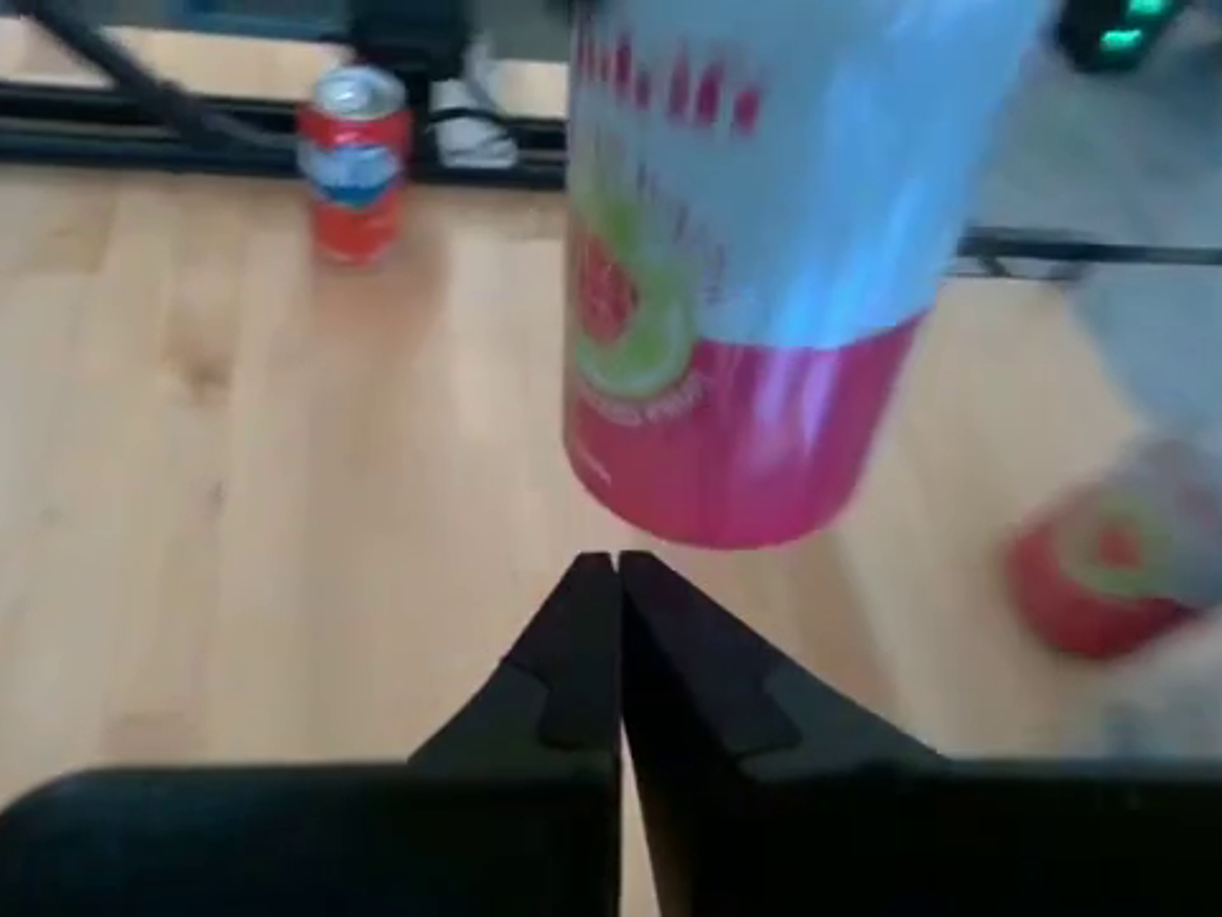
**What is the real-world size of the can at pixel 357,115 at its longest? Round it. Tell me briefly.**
The real-world length of the can at pixel 357,115 comes to approximately 0.13m.

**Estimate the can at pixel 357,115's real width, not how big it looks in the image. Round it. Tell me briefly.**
A grasp on the can at pixel 357,115 requires a jaw opening of about 0.07m.

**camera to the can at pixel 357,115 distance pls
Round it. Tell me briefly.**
The can at pixel 357,115 sits 0.50m from the camera.

